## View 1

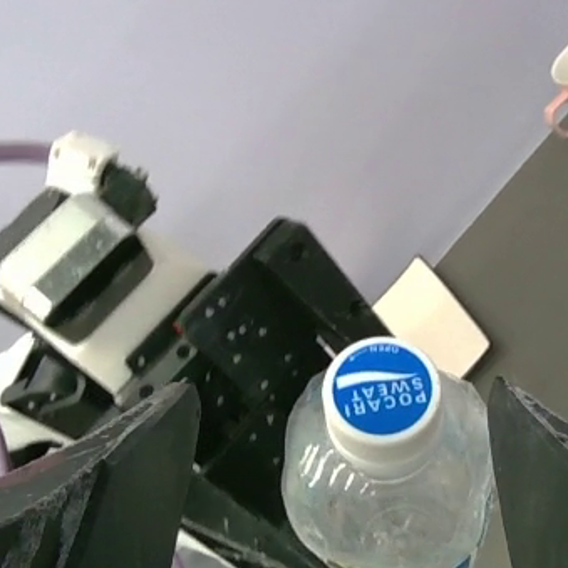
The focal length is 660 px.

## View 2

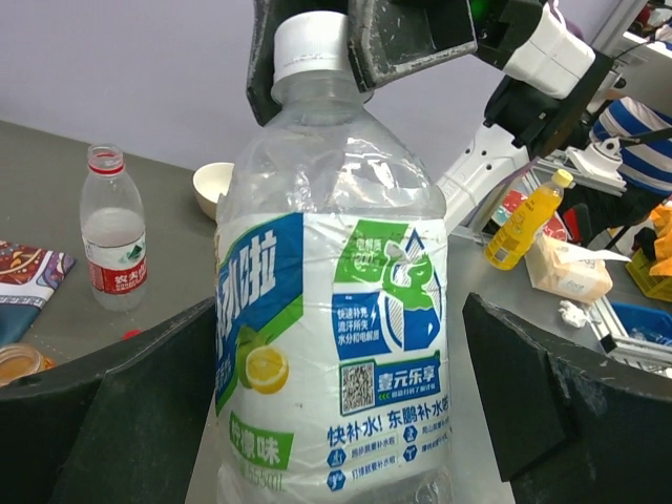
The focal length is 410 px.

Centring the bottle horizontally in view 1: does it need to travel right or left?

left

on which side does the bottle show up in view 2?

left

